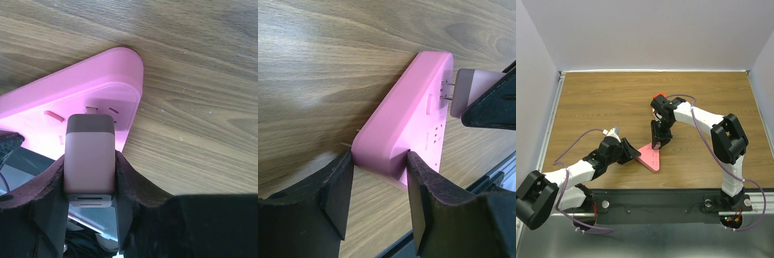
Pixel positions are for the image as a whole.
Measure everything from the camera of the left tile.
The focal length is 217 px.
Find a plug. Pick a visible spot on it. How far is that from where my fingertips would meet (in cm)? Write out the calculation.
Where the fingertips would meet: pixel (92, 155), depth ≈ 14.9 cm
Plug: pixel (89, 154), depth ≈ 11.1 cm
Forward = object depth - fingertip depth = 11.1 - 14.9 = -3.8 cm
Right of the fingertips ≈ 0.0 cm
Down from the fingertips ≈ -0.6 cm
Distance = √(forward² + right² + down²) = √((-3.8)² + 0.0² + (-0.6)²) = 3.8 cm
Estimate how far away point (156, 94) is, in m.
0.159
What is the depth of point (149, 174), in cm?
26.7
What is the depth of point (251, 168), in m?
0.188
